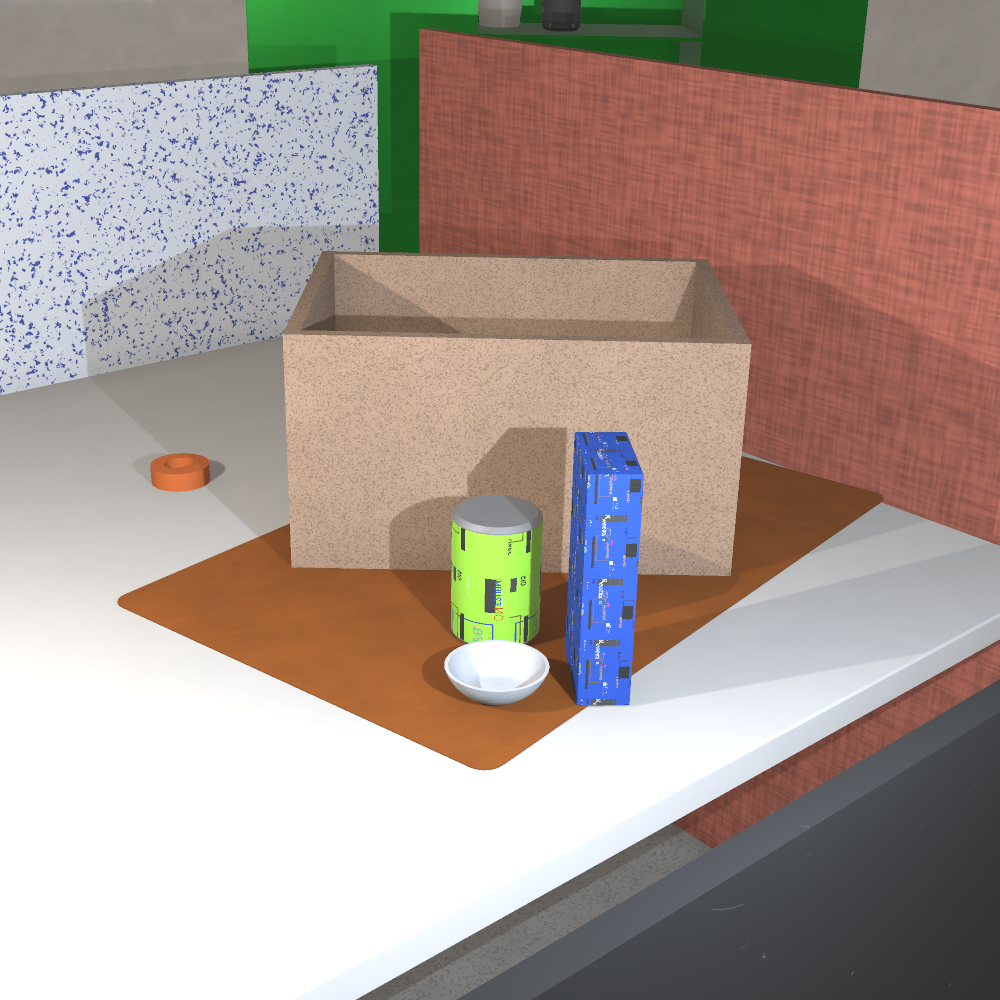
Which would need a longer box to fit in, the box at x=603, y=567 or the can? -> box
Not the length, the width: how wide is the can? Use millimetres. -> 72
Depth of the can from the viewer? Use millimetres. -> 1184
